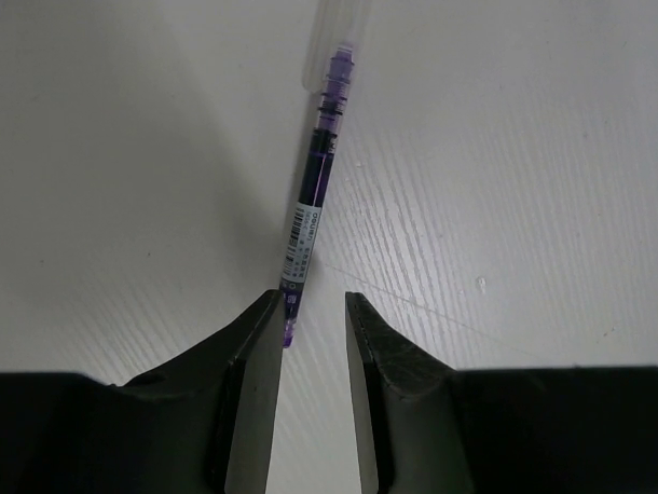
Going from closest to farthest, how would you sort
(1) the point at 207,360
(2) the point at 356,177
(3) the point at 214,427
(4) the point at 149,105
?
(3) the point at 214,427 < (1) the point at 207,360 < (4) the point at 149,105 < (2) the point at 356,177

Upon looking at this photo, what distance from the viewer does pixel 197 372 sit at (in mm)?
78

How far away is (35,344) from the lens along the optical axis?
15.3 cm

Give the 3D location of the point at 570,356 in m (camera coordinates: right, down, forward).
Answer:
(0.120, 0.055, 0.208)

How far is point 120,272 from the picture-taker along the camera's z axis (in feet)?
0.504

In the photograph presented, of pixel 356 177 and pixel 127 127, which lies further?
pixel 356 177

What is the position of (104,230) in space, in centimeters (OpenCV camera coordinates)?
(-8.0, -0.6, 14.9)

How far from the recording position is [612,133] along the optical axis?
18.2 centimetres

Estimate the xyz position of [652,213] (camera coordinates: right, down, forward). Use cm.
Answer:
(15.2, -1.6, 19.7)

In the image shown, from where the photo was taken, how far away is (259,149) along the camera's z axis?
0.503 feet

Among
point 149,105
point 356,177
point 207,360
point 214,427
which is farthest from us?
point 356,177

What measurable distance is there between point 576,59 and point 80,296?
214 millimetres

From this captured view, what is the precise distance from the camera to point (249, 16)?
5.61 inches

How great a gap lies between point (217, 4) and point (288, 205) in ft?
0.233

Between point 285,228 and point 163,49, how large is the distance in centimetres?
7.3

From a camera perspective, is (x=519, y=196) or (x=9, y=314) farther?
(x=519, y=196)

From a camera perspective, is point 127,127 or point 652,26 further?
point 652,26

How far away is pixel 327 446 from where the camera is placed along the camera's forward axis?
19.1 centimetres

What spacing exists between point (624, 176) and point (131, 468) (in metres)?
0.218

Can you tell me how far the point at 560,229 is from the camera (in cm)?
18.8

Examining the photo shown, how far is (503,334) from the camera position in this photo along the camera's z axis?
196 mm

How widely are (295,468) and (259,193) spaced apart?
12.6cm

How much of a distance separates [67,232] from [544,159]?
188 millimetres
